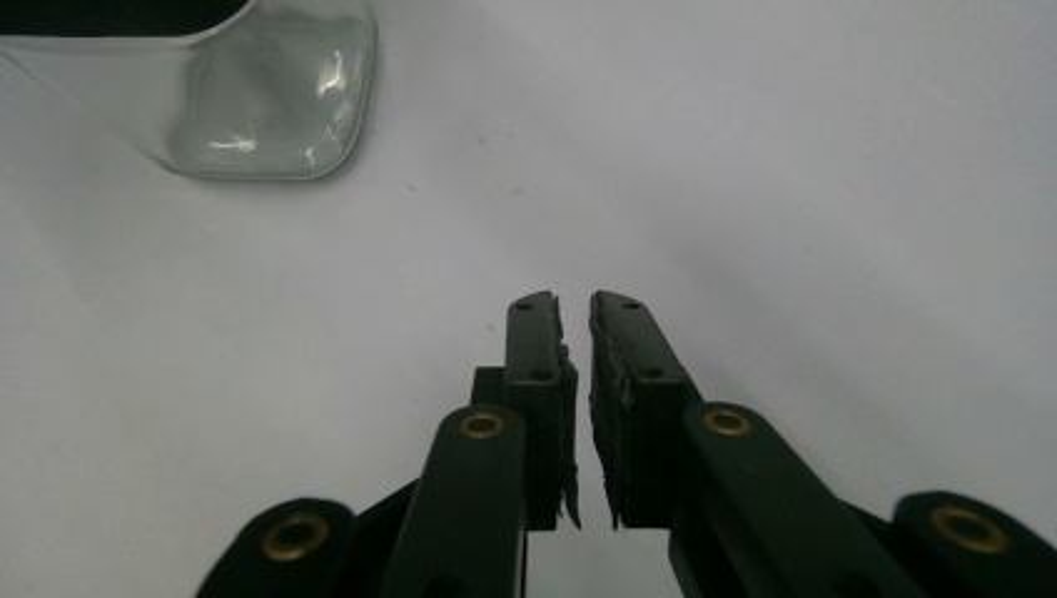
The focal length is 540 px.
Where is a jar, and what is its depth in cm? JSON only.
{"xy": [267, 100], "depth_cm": 18.3}
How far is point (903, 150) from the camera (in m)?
0.17
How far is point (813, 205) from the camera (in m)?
0.17
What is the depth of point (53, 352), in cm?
16.3
